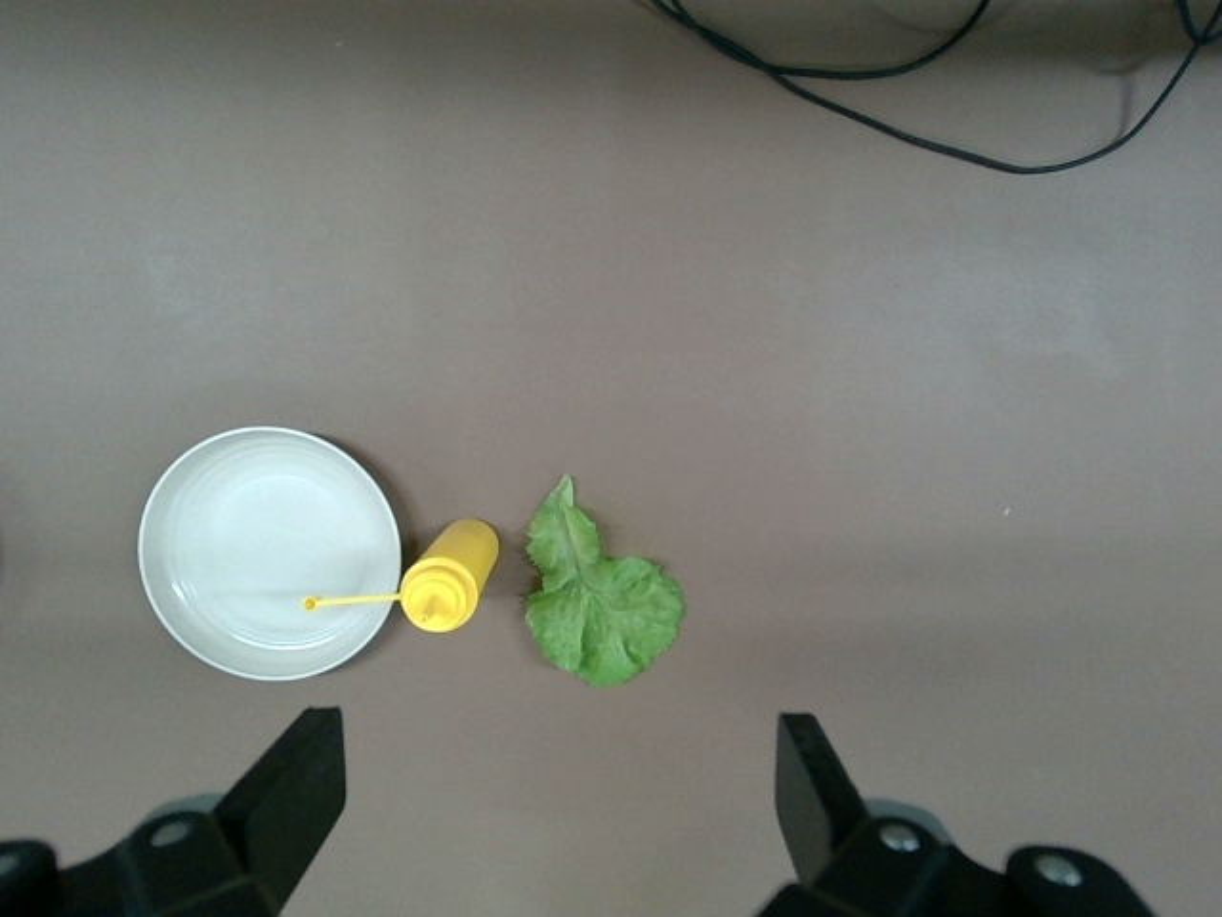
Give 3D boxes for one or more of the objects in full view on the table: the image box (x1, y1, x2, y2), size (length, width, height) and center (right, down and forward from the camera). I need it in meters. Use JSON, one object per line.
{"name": "yellow squeeze bottle", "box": [399, 520, 498, 632], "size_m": [0.046, 0.045, 0.152], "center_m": [-0.105, 0.073, 0.519]}
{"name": "green lettuce leaf", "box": [525, 476, 684, 688], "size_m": [0.150, 0.109, 0.026], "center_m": [-0.018, 0.109, 0.588]}

